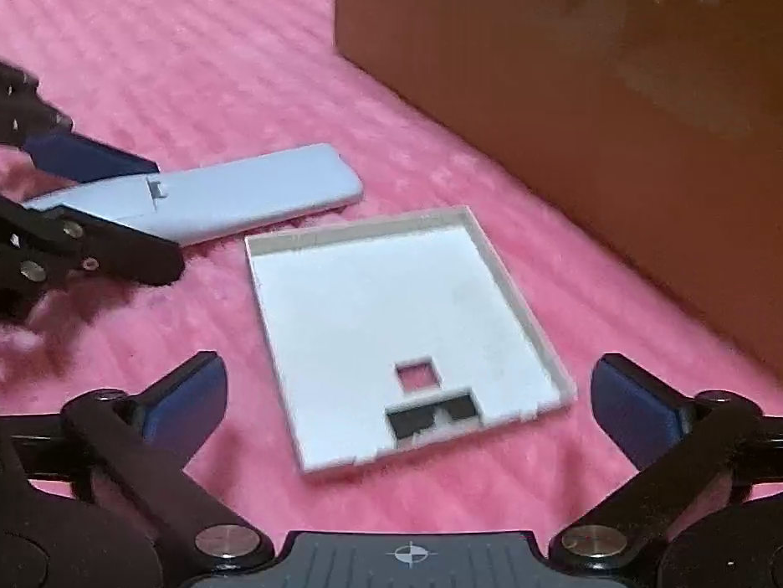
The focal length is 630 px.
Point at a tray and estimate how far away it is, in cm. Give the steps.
Position in the image: (396, 311)
Opposite edges: (272, 359), (521, 295)
Size in pixels = √((521 − 272)² + (359 − 295)²) = 257 px
Real size ≈ 8.6 cm
Depth = focal length × real size / size in pixels = 630 × 8.6 / 257 = 21.1 cm
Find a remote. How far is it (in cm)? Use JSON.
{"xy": [262, 184], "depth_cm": 23.5}
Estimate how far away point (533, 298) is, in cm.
22.0
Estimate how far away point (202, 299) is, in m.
0.203
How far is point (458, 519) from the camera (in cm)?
15.6
